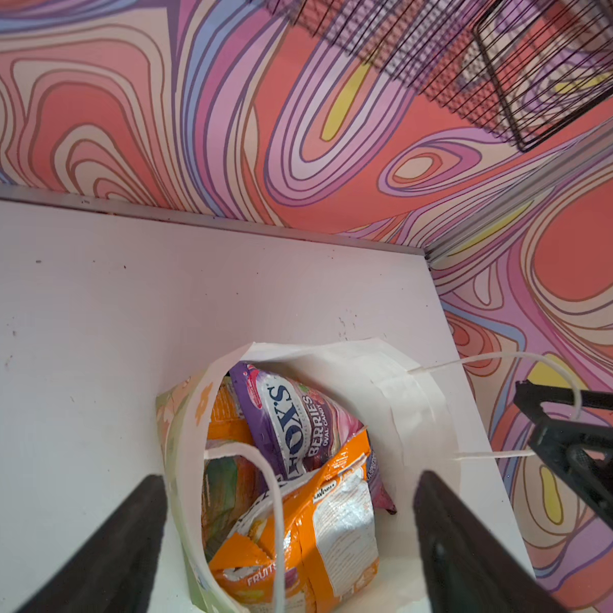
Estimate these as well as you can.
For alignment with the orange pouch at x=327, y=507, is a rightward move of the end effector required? Yes
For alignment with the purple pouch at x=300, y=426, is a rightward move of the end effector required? Yes
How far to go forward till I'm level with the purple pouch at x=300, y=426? About 15.0 centimetres.
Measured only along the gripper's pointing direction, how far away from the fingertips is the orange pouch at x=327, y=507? 9.1 centimetres ahead.
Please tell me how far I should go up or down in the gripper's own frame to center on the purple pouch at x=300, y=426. It's 12.7 centimetres down in the gripper's frame.
